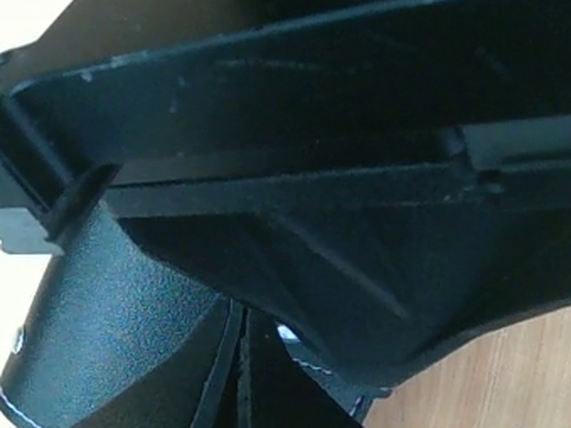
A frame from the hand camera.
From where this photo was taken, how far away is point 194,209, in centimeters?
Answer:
around 8 cm
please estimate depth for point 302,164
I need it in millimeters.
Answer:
around 69 mm
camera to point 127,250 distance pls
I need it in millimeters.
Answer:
around 153 mm
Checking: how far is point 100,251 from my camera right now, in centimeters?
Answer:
around 15 cm
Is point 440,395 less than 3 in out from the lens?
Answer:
no
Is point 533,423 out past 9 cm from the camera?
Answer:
yes
